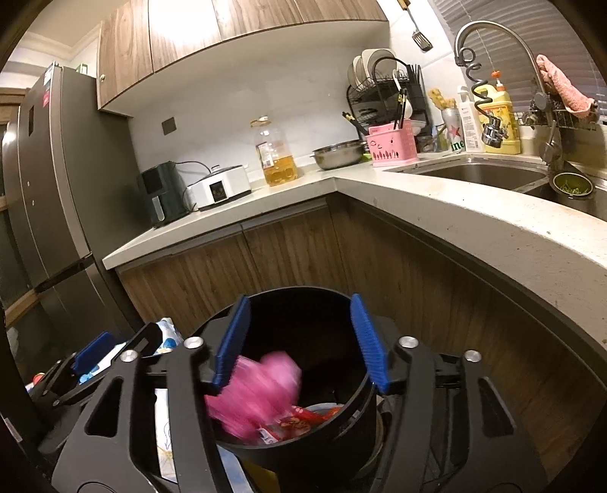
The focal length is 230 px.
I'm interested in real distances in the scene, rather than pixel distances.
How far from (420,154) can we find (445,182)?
0.603 metres

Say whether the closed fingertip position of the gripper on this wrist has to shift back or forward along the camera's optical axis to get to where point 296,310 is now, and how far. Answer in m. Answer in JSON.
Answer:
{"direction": "forward", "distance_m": 0.189}

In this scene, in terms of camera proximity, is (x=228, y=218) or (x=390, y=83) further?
(x=390, y=83)

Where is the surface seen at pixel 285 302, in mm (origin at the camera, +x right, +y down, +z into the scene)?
(-22, 86, 318)

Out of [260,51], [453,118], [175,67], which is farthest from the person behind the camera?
[260,51]

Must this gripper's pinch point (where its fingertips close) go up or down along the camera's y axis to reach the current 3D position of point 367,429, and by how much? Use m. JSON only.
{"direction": "down", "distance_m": 0.168}

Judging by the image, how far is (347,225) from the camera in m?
0.775

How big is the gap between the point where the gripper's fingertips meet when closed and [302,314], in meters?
0.201

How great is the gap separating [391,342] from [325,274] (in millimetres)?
766

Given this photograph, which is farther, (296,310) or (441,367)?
(296,310)

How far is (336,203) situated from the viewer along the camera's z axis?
758mm

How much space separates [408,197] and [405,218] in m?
0.040

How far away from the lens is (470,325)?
237 mm

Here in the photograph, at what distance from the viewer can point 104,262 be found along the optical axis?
0.700m

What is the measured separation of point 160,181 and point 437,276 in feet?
3.860

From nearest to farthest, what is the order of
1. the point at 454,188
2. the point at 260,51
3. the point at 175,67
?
the point at 454,188
the point at 175,67
the point at 260,51

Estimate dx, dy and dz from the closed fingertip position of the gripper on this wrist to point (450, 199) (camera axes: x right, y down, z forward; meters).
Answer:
(0.163, -0.083, 0.083)

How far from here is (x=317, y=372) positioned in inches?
13.89

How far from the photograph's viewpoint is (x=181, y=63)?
2.345 feet

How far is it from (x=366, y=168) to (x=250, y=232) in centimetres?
44.7

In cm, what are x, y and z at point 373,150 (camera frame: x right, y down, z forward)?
(23.7, -29.9, 69.1)

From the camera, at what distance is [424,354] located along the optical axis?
0.065m

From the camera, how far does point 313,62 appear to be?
105.7 cm

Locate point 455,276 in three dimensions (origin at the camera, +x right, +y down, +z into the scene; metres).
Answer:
(0.211, 0.048, 0.262)

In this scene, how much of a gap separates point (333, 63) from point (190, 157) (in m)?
1.013

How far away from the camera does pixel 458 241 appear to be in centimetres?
20.1

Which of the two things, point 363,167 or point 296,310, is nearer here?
point 296,310
